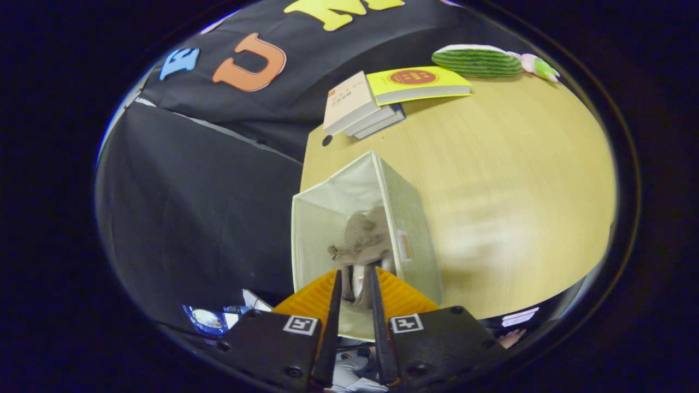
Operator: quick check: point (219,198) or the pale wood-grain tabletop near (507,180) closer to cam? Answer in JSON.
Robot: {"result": "pale wood-grain tabletop near (507,180)"}
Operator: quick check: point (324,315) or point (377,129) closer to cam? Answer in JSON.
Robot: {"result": "point (324,315)"}
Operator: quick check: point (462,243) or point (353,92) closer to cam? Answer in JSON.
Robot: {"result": "point (462,243)"}
